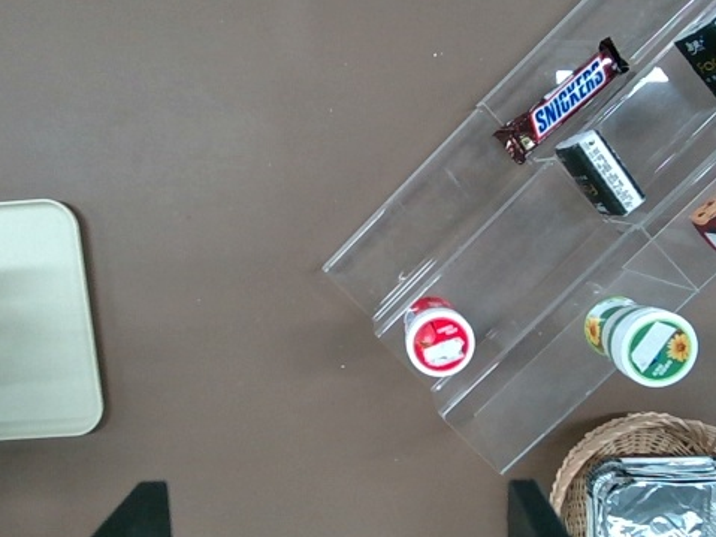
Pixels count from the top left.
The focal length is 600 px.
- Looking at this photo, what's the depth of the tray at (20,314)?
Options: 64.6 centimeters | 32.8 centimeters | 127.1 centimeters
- 64.6 centimeters
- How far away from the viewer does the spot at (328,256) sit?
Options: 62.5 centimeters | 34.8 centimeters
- 62.5 centimeters
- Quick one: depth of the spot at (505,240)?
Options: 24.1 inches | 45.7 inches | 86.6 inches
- 24.1 inches
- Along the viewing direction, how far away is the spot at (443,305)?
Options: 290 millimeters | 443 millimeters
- 443 millimeters
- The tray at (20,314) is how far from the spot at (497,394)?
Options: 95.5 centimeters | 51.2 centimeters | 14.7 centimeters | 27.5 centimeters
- 51.2 centimeters
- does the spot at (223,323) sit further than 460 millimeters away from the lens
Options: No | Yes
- Yes
